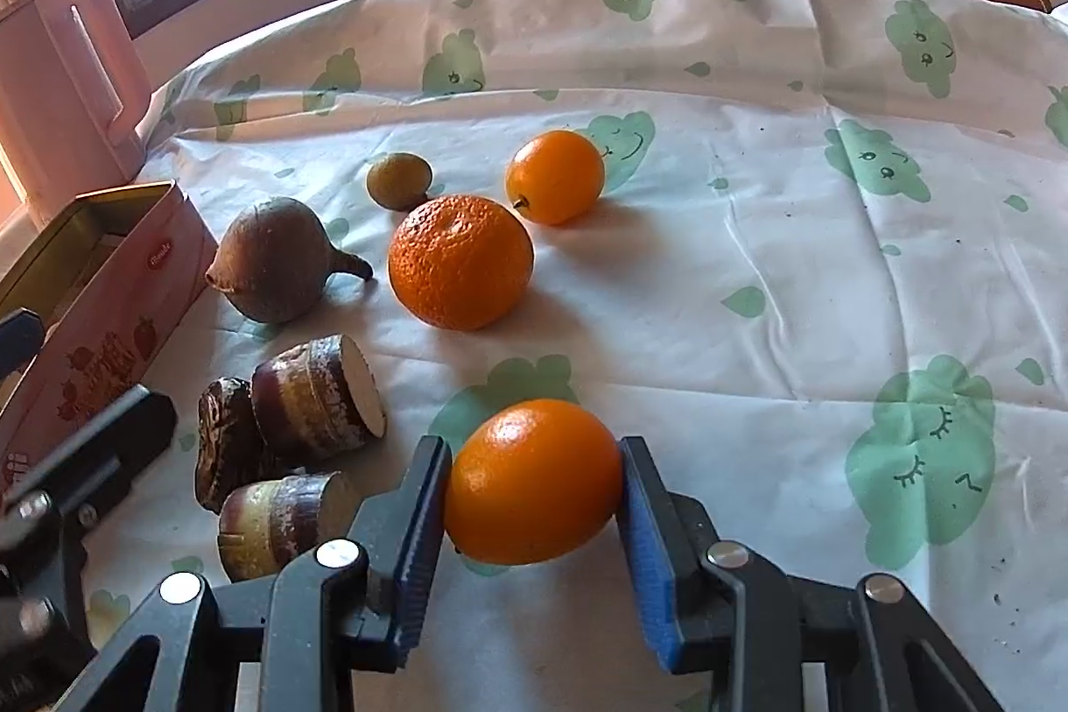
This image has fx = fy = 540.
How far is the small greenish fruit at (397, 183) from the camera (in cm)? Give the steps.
Physical span ≈ 2.7 cm
Opposite edges: (391, 210), (405, 152)
Span in pixels = √((405 - 391)² + (210 - 152)²) = 60 px
Depth = focal length × physical span / span in pixels = 540 × 2.7 / 60 = 24.3 cm
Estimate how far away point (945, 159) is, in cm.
19.0
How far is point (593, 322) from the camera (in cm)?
16.9
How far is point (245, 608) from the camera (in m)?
0.066
